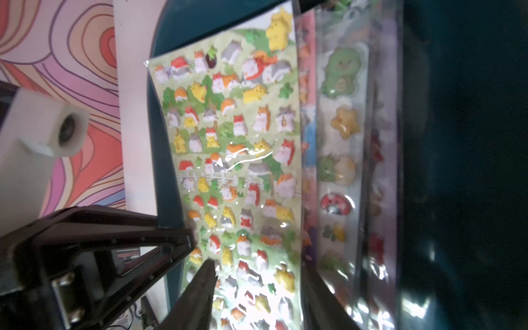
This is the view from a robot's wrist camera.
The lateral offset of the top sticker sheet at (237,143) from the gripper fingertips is 12 mm to the left.
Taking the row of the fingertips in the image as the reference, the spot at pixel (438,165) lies above it.
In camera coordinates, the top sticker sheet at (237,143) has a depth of 113 mm.
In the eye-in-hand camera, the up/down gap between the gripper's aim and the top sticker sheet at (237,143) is 48 mm up.
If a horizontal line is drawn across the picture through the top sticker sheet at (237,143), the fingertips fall below it.
